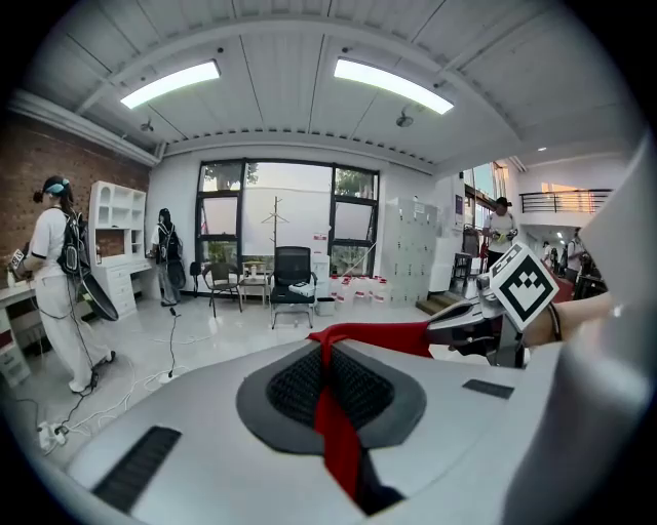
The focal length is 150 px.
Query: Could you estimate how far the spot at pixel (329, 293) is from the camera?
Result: roughly 239.4 cm
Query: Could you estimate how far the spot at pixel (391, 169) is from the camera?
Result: roughly 247.1 cm
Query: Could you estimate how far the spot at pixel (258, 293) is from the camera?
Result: roughly 246.4 cm
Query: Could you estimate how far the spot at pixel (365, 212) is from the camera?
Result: roughly 284.4 cm
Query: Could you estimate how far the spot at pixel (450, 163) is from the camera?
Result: roughly 208.0 cm
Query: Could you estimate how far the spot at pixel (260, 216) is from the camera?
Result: roughly 254.6 cm
